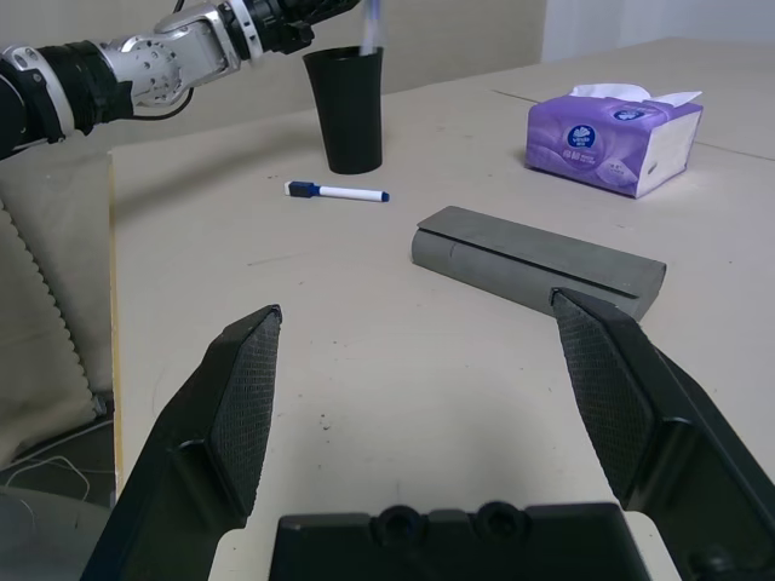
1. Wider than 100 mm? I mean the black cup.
No
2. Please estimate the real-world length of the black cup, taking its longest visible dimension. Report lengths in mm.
Measured along its longest side, the black cup is about 130 mm.
